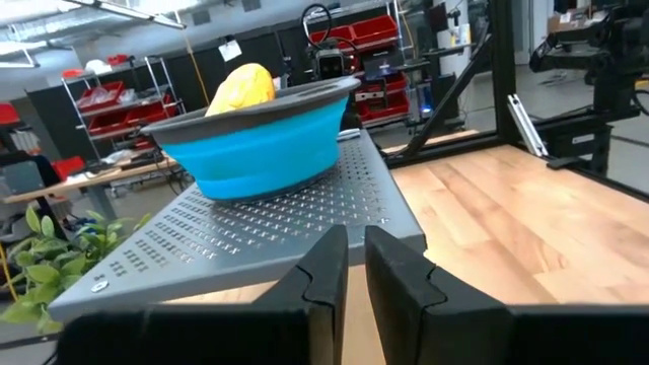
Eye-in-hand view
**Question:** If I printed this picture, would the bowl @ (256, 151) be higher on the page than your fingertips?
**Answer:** yes

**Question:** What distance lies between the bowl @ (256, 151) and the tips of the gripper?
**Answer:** 15 centimetres

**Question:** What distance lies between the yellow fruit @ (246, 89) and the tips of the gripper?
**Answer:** 21 centimetres

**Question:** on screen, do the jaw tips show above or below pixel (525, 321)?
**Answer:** above

